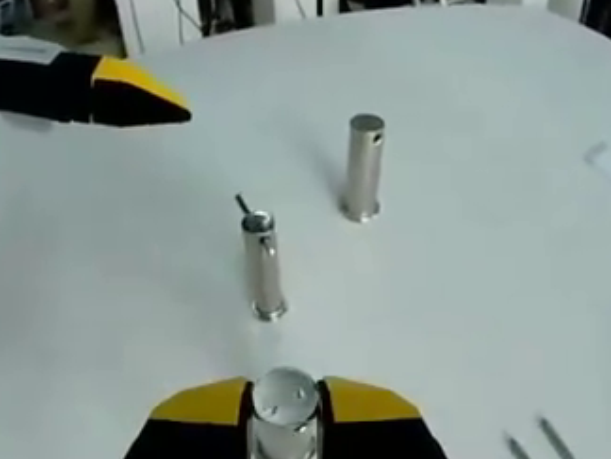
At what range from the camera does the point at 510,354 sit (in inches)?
7.12

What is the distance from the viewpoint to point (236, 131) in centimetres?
32.5

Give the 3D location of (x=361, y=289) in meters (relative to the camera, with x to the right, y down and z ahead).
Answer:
(0.030, 0.033, 0.213)

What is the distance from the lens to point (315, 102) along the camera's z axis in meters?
0.358

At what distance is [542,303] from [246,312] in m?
0.168

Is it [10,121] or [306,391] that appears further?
[10,121]

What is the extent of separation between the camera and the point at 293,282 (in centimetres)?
21.7

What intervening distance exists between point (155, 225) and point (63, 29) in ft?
13.824

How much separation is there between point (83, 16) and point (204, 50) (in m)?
3.206

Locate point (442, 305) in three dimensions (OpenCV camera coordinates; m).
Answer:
(0.074, 0.041, 0.205)

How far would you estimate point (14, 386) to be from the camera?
160mm

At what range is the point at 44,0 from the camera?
9.729ft

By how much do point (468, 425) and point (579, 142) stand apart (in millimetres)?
306

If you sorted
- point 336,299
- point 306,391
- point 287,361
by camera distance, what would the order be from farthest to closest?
point 336,299, point 287,361, point 306,391

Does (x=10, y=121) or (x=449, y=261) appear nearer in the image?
(x=449, y=261)

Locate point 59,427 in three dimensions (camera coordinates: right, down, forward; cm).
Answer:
(-11.4, 9.9, 14.9)

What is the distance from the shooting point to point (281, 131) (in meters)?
0.323

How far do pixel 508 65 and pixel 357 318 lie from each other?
16.92 inches

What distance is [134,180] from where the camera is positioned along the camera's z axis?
0.923 feet

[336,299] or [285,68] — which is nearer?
[336,299]

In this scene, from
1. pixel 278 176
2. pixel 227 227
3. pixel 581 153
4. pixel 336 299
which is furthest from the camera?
pixel 581 153

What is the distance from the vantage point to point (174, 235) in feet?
0.793

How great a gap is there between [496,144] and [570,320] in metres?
0.174
